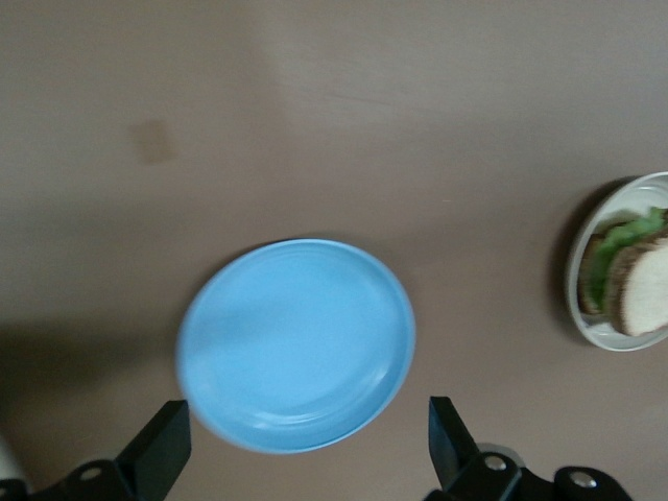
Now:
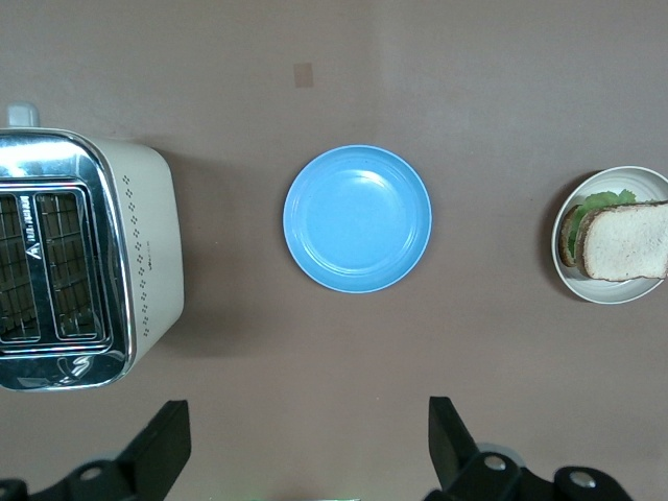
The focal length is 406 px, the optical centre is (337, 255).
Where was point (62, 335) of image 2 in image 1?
out of view
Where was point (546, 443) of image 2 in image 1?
out of view
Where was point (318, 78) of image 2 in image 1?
[181, 142]
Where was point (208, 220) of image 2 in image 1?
[60, 409]
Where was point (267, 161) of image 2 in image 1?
[132, 294]
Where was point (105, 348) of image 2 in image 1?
out of view
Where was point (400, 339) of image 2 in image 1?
[395, 463]
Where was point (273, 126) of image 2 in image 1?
[126, 238]
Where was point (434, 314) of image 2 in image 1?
hidden
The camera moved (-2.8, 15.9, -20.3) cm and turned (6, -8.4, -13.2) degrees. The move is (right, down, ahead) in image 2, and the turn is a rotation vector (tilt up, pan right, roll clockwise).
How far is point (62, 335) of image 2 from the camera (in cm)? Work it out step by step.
Same point in image 1: out of view, so can't triangulate
Depth by eye ≈ 38.6 cm
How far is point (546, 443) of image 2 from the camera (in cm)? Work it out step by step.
Same point in image 1: out of view, so can't triangulate
Depth by eye ≈ 65.2 cm
